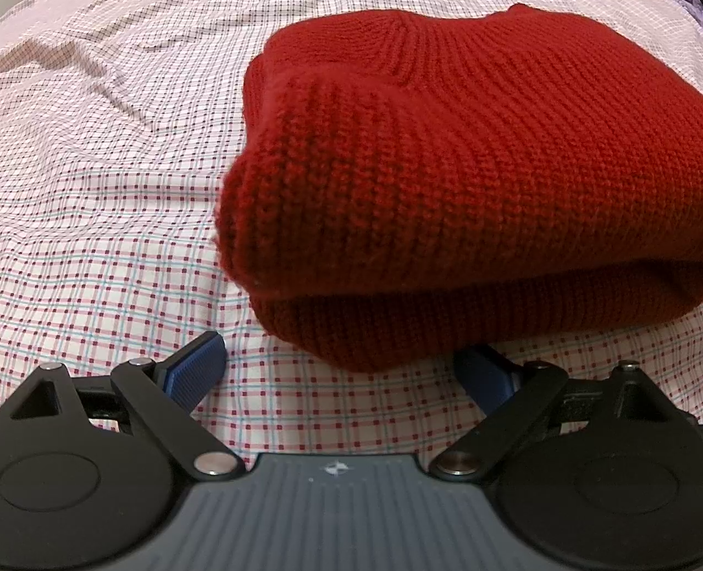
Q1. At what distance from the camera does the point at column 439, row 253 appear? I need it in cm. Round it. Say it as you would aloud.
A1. eight centimetres

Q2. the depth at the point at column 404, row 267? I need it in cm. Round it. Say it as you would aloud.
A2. eight centimetres

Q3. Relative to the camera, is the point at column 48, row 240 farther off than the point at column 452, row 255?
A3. yes

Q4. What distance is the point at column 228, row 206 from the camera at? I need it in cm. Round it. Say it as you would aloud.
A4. eight centimetres

